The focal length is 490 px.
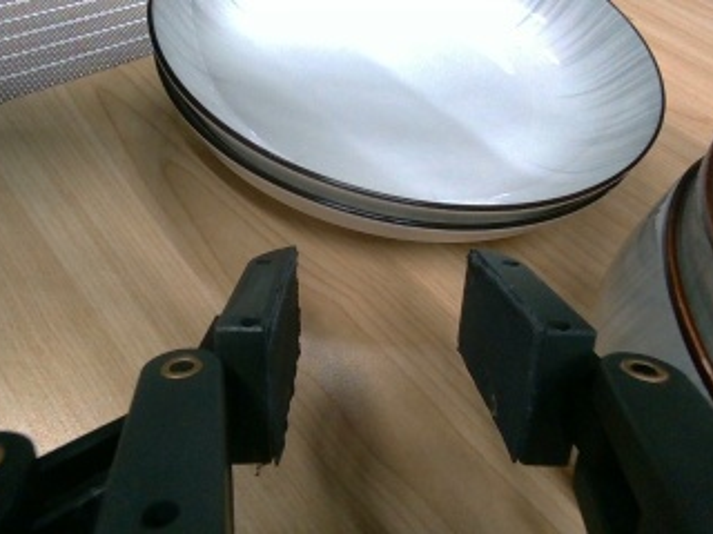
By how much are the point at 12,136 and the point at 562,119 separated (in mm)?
204

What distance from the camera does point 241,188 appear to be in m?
0.168

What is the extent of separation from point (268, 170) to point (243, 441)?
75mm

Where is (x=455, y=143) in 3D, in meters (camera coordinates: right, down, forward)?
(0.038, -0.047, 0.188)

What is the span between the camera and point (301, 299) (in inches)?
5.77

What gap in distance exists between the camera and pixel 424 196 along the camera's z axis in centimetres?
16.8

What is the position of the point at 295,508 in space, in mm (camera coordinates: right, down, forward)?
(-15, 57, 114)

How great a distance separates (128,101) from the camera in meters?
0.184

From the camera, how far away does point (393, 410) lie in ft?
0.432

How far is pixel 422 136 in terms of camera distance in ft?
0.616

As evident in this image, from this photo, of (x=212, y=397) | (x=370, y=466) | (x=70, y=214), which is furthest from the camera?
(x=70, y=214)

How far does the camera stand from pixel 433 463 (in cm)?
12.5

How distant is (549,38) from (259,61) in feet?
0.409

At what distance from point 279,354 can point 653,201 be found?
183 mm

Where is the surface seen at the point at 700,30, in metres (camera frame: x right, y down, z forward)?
(0.207, -0.143, 0.300)

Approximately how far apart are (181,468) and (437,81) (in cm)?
19.4

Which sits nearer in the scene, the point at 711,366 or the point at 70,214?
the point at 711,366

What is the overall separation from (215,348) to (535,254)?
0.435ft

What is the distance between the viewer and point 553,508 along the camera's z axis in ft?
0.407

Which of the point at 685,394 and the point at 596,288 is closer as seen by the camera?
the point at 685,394

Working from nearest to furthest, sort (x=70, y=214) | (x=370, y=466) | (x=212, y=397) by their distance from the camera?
(x=212, y=397)
(x=370, y=466)
(x=70, y=214)

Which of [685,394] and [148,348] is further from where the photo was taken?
[148,348]

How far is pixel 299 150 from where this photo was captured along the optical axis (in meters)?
0.170
